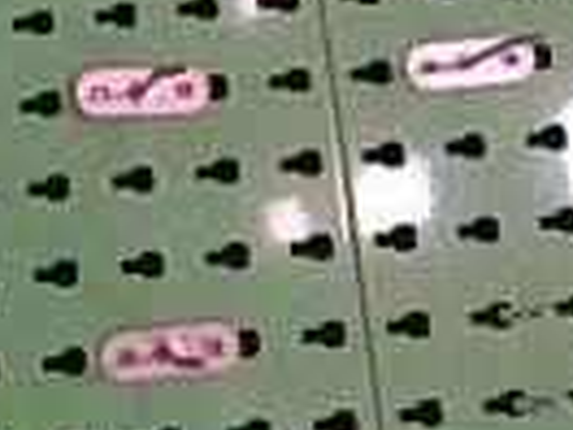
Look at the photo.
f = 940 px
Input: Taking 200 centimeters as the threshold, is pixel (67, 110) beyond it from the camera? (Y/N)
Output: N.
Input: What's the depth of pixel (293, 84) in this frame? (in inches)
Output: I'd say 26.7 inches.
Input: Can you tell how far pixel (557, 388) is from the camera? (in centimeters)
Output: Looks like 67.9 centimeters.
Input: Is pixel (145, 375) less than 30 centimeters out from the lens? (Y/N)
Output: N.
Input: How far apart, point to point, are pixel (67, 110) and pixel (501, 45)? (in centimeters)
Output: roughly 29.1 centimeters
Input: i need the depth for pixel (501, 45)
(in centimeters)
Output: Somewhere near 64.8 centimeters.
